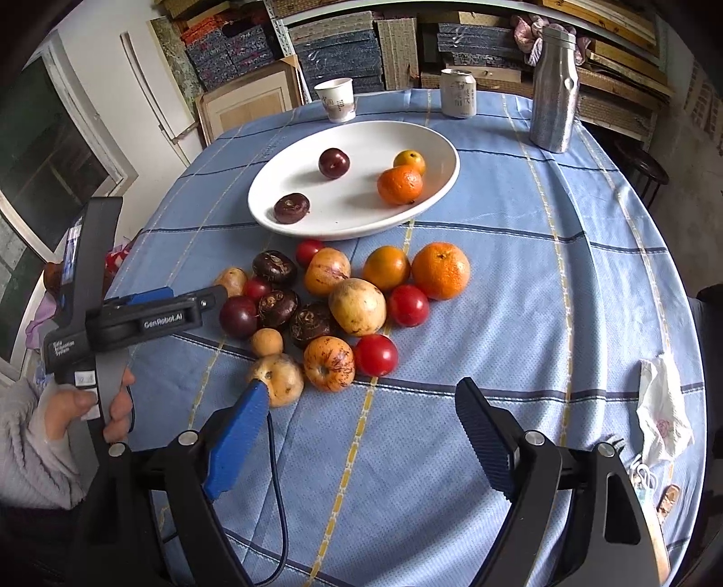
is the red tomato at (376, 355) thinner than 60 millimetres across
Options: No | Yes
Answer: Yes
In terms of depth, which comes first from the camera: the red tomato at (376, 355) or the drink can at (458, 93)?
Options: the red tomato | the drink can
Answer: the red tomato
Which object, the white plate at (362, 144) or the tan fruit at (277, 376), has more distance to the camera?
Options: the tan fruit | the white plate
Answer: the white plate
Please give distance of the white plate at (362, 144) from the drink can at (458, 93).
Options: 203 millimetres | 351 millimetres | 610 millimetres
Answer: 203 millimetres
